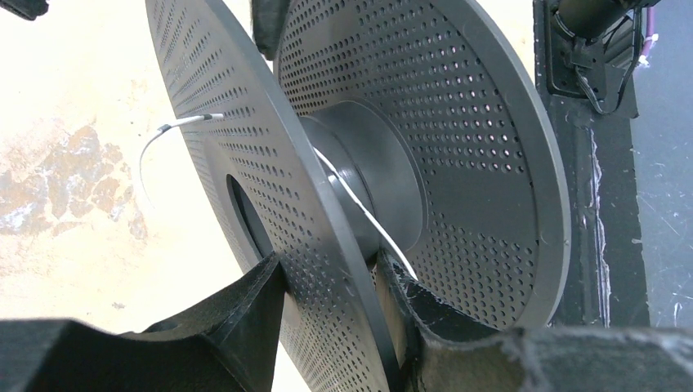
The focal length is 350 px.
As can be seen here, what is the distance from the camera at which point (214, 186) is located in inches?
6.61

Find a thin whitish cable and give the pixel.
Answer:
(360, 205)

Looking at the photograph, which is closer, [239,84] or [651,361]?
[651,361]

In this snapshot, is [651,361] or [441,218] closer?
[651,361]

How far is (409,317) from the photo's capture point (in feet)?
0.255

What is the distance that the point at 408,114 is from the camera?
0.132m

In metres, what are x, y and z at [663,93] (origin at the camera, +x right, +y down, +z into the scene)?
(0.376, -0.128, 0.420)

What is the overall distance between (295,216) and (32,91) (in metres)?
0.358

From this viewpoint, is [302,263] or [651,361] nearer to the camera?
[651,361]

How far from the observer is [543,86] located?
1.305ft

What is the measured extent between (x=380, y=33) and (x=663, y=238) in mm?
413

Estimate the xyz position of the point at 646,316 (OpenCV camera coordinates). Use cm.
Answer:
(28.9, 11.5, 34.1)

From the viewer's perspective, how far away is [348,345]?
0.296 feet

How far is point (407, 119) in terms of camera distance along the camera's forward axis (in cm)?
13.3

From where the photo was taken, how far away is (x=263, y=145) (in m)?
0.082

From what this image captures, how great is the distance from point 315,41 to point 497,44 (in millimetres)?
89

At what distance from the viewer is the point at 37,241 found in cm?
27.6

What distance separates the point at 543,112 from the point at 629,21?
45.1cm
